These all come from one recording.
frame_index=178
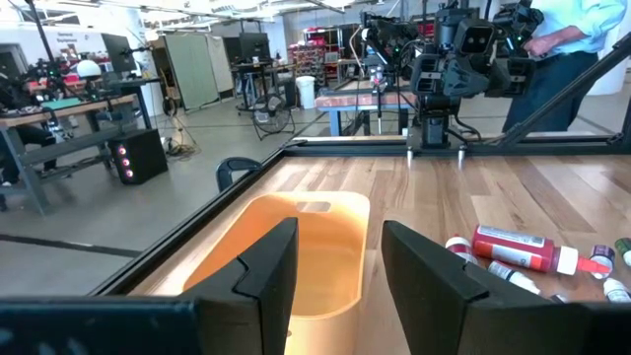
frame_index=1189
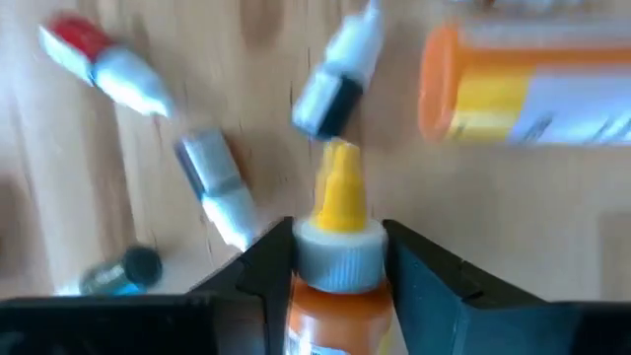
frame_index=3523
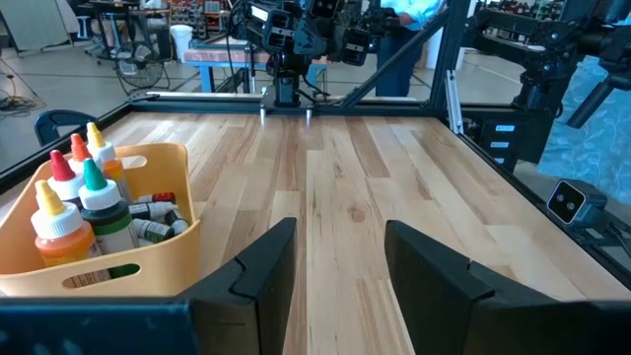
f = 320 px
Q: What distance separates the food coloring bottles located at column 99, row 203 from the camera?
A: 0.258 metres
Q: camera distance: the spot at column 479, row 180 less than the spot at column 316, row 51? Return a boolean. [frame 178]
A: true
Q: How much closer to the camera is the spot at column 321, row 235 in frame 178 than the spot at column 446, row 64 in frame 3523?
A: 0.312 metres
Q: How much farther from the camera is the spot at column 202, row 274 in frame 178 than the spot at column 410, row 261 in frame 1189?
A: 0.201 metres
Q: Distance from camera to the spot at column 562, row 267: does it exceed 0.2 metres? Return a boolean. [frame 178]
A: true
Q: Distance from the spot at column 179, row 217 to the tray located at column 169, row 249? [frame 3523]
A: 0.134 metres
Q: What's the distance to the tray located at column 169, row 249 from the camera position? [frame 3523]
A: 0.240 metres
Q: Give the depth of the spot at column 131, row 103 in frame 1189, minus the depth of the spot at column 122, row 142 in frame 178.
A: -3.026 metres
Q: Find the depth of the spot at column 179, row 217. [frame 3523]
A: 0.366 metres
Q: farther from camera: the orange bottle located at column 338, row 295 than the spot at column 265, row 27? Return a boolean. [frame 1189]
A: false
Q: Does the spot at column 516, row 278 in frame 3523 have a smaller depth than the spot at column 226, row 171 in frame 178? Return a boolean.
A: true
